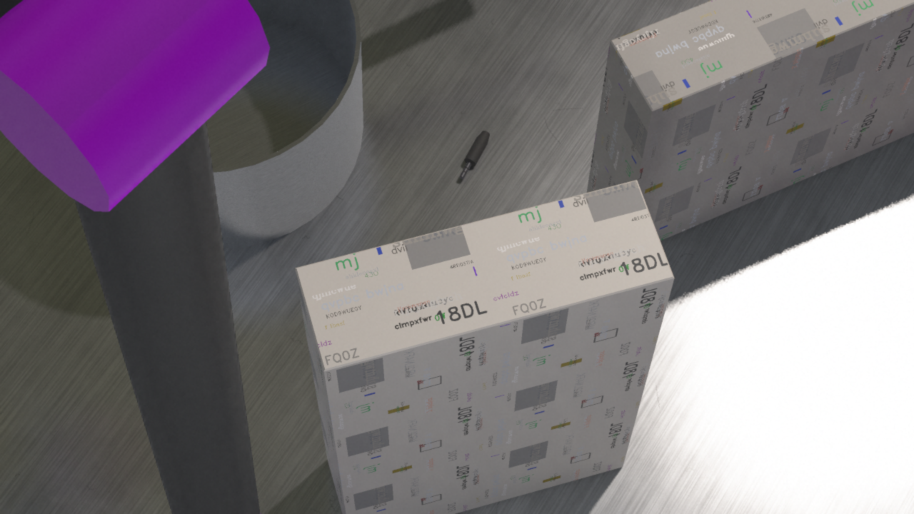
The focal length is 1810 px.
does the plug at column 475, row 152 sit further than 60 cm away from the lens Yes.
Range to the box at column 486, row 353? I'd estimate 94 cm.
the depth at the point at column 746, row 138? Somewhere near 117 cm.
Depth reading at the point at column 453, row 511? Maybe 116 cm.
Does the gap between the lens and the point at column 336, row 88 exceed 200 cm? No.
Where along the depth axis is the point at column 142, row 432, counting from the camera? It's 119 cm away.
